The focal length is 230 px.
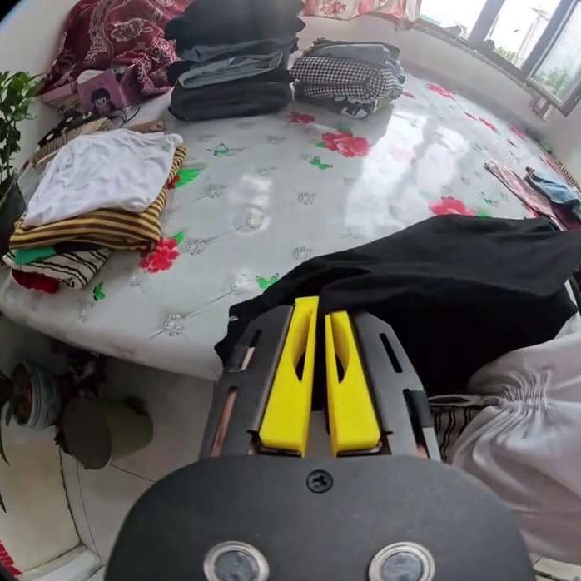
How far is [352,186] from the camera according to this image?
48.7cm

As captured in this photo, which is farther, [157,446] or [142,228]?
[157,446]

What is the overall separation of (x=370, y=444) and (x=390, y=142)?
781mm

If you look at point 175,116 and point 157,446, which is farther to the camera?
point 157,446

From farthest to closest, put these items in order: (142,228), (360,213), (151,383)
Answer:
(151,383)
(360,213)
(142,228)

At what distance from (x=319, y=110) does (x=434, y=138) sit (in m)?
0.433

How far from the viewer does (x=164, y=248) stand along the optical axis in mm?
403

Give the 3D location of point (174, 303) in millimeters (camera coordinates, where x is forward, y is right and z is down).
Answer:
(356, -187, 19)

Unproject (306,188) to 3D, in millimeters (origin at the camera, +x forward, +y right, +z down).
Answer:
(476, 30, -218)

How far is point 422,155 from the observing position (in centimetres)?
58.3

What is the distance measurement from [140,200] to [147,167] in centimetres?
12.9

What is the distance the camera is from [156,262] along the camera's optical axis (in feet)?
1.276

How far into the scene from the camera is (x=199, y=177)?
0.480 metres

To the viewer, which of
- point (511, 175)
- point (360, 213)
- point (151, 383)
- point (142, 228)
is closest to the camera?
point (142, 228)

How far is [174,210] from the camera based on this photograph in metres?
0.441

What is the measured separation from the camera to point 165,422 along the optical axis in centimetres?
98.8

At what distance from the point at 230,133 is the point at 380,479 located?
728mm

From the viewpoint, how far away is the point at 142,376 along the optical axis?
1.065m

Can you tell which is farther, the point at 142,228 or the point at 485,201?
the point at 485,201

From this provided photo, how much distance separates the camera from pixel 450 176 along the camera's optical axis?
554mm

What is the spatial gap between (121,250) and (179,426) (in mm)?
972

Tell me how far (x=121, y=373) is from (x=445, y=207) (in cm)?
157.0

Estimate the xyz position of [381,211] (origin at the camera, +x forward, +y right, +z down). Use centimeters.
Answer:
(46.0, 19.0, -17.0)
